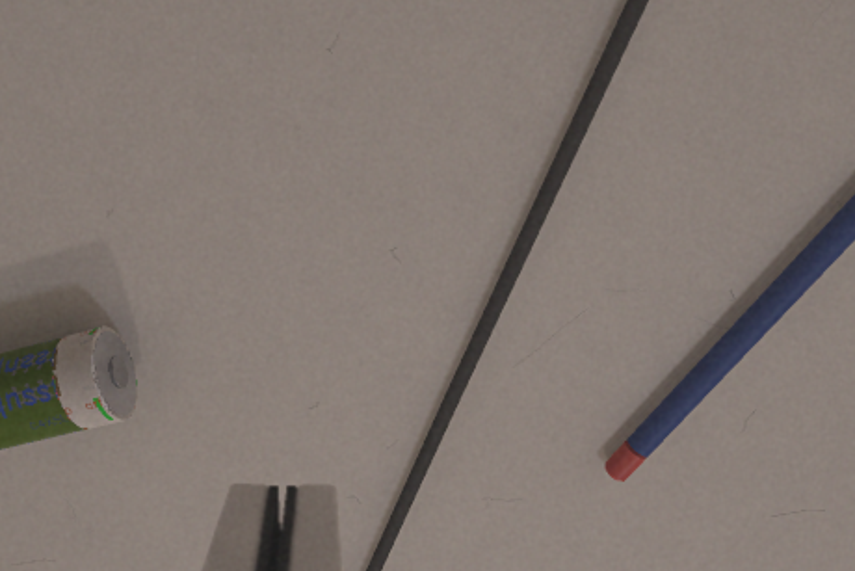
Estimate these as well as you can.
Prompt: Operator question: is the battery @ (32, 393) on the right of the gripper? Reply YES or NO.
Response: NO

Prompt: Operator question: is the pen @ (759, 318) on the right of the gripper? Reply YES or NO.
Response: YES

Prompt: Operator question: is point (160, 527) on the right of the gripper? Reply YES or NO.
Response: NO

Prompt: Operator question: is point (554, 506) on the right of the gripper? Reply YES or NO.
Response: YES

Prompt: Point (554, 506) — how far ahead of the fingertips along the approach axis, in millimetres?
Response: 122 mm

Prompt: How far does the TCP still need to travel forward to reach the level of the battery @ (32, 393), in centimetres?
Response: 10.1 cm

